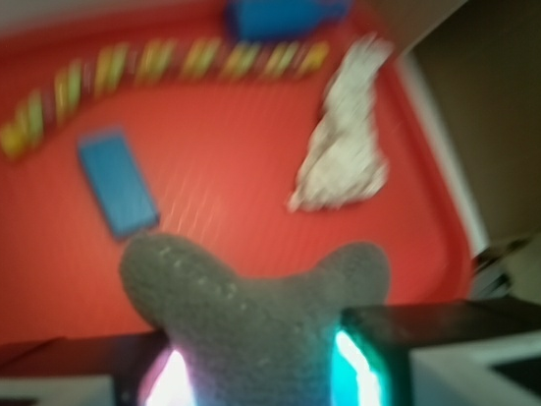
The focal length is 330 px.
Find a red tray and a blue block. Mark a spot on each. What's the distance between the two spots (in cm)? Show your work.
Red tray: pixel (229, 225), depth ≈ 21.1 cm
Blue block: pixel (116, 183), depth ≈ 17.9 cm
Offset in the image plane ≈ 6.4 cm
Depth offset = 21.1 − 17.9 = 3.2 cm
Distance = √(offset in the image plane² + depth offset²) = √(6.4² + 3.2²) = 7.2 cm
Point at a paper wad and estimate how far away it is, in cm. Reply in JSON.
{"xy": [346, 139], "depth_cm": 22.4}
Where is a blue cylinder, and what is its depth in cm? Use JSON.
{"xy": [278, 17], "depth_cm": 21.4}
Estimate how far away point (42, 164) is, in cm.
17.7
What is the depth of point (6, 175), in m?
0.171
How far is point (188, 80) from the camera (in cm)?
20.7
